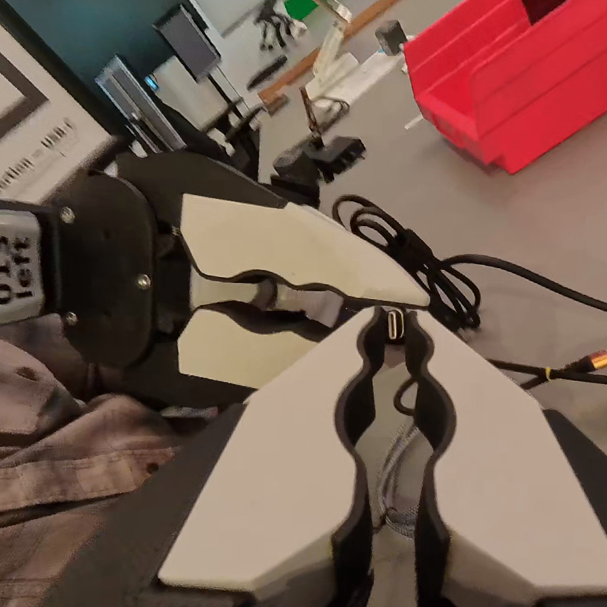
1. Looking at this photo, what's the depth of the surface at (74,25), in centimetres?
approx. 344.7 cm
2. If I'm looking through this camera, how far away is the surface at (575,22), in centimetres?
approx. 36.4 cm
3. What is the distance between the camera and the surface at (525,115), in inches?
approx. 15.9 in
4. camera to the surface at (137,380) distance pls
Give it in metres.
approx. 0.205 m
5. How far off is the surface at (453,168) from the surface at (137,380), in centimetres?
approx. 42.8 cm
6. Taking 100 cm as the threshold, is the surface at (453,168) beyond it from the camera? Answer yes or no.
no
